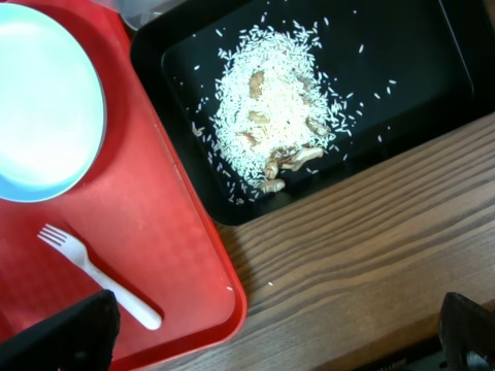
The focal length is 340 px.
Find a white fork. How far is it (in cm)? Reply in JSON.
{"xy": [56, 237], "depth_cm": 35.5}
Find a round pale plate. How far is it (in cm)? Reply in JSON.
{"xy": [28, 99], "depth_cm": 33.0}
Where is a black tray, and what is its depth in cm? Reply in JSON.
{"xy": [429, 40], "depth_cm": 28.8}
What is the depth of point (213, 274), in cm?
34.7
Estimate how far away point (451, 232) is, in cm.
31.7
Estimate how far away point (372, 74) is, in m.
0.297
